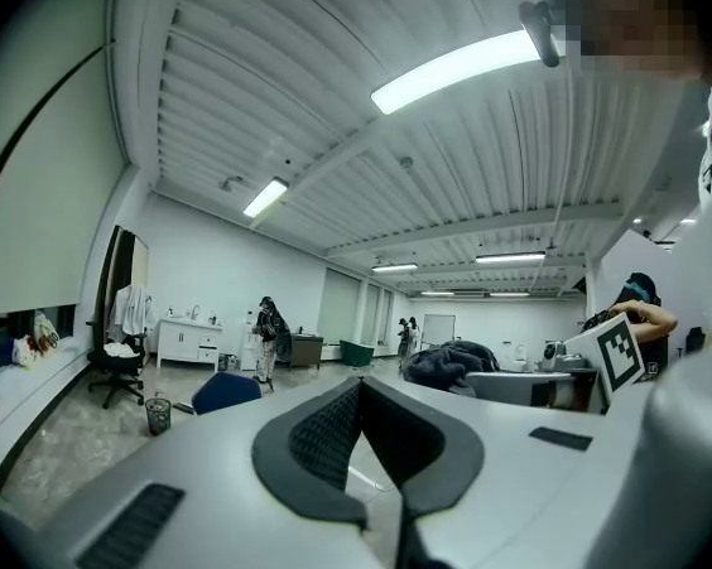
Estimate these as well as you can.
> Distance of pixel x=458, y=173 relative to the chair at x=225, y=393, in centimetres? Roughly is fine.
280
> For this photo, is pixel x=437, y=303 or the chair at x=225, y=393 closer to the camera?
chair at x=225, y=393
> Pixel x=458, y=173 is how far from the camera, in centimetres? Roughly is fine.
176
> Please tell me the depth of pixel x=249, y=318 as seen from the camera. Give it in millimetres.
3357
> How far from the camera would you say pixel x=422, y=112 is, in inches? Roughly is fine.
41
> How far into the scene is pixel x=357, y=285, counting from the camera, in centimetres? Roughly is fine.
603
